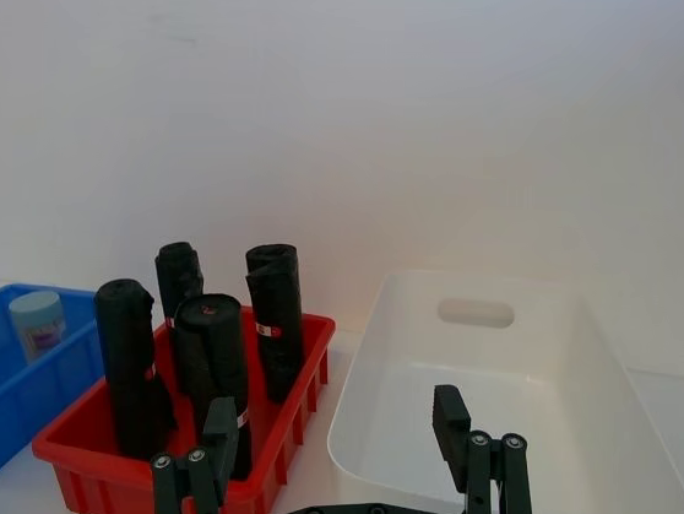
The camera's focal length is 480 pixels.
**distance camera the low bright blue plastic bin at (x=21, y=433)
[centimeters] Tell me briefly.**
42.2 cm, roughly.

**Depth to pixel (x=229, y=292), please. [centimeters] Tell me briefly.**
Pixel (x=229, y=292) sits about 65.4 cm away.

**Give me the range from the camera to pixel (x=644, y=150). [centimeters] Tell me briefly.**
Pixel (x=644, y=150) sits about 47.4 cm away.

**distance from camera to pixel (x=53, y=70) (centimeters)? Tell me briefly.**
Looks like 59.1 cm.

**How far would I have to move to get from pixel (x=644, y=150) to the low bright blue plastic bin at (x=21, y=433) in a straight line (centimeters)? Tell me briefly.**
Around 64.0 cm, point to point.

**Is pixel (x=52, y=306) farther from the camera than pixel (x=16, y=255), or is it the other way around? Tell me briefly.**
I think pixel (x=16, y=255).

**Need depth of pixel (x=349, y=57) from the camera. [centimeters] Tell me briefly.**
That's 50.6 cm.

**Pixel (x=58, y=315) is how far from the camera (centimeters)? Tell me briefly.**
About 51.9 cm.

